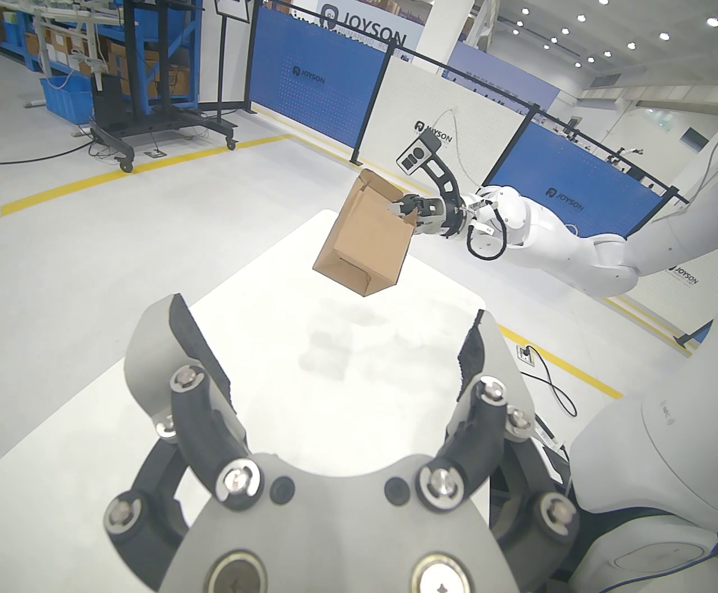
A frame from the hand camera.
Find the depth of the spot at <316, 83>. (Unit: feet) Roughly is fine. Leave out the unit.

9

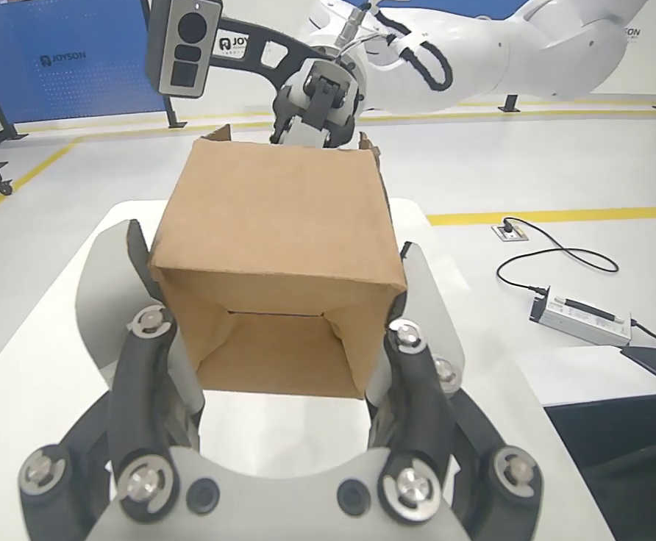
Find the depth of the spot at <596, 251>. (Unit: feet) Roughly is fine. Leave out the unit.

5

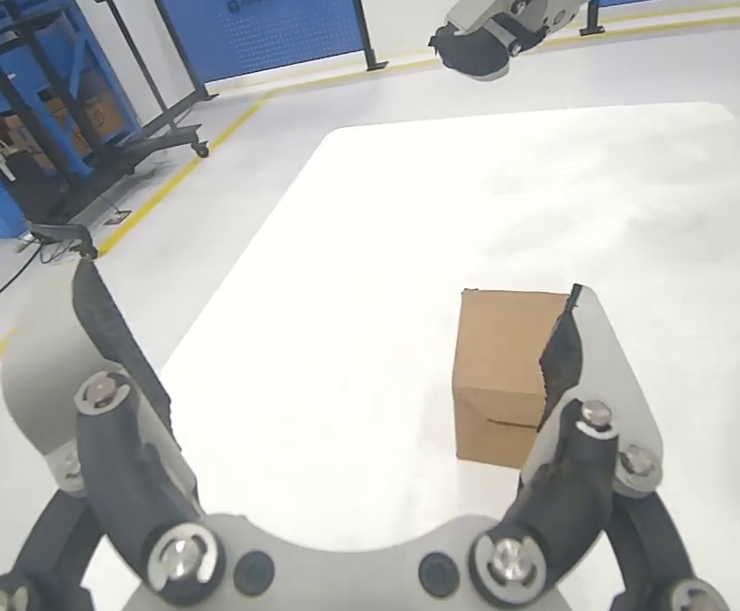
Find the depth of the spot at <95, 569>. (Unit: feet) Roughly is fine. Leave out the unit.

1

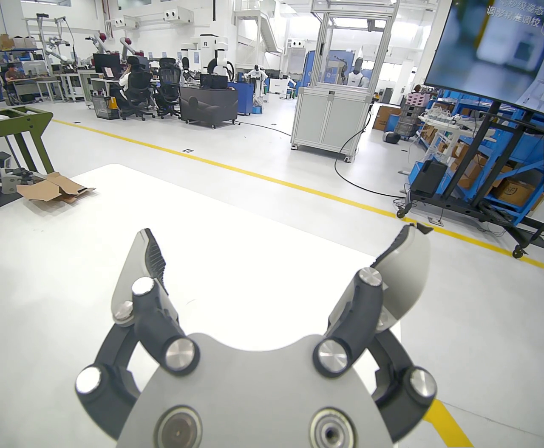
Find the depth of the spot at <191, 110>. (Unit: feet) Roughly is fine. Leave out the unit.

11

